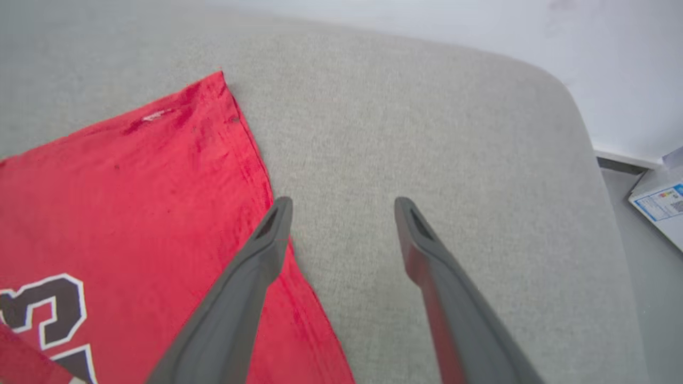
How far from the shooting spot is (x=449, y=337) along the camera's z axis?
62 millimetres

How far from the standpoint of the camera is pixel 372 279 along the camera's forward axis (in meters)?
0.204

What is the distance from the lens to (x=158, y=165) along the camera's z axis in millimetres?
228

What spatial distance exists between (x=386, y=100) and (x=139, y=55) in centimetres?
28.9

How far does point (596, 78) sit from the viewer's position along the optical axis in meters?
0.485

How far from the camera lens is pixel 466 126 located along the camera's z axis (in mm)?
279

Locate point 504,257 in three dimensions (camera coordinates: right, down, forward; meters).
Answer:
(0.140, 0.059, 0.220)

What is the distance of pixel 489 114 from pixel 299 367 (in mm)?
307

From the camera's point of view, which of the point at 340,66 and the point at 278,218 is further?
the point at 340,66

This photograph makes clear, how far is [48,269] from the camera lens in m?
0.189

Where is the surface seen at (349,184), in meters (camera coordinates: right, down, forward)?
(0.008, -0.004, 0.234)

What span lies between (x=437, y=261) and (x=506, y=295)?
18.0cm

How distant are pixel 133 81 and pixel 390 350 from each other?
0.358 m

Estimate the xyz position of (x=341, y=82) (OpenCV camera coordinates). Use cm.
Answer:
(0.1, -11.8, 29.2)

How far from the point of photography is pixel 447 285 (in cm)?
7.1

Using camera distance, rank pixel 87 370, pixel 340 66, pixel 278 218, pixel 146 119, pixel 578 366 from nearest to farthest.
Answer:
pixel 278 218
pixel 87 370
pixel 578 366
pixel 146 119
pixel 340 66

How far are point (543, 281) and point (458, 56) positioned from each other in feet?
0.930

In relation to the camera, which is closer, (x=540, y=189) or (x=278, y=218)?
(x=278, y=218)

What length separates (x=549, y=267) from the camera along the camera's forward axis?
0.222 m

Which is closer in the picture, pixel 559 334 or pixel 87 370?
pixel 87 370

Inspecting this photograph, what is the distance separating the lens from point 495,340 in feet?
0.185

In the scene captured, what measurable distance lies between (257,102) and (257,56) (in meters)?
0.076

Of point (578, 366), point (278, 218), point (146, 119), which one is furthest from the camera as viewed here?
point (146, 119)
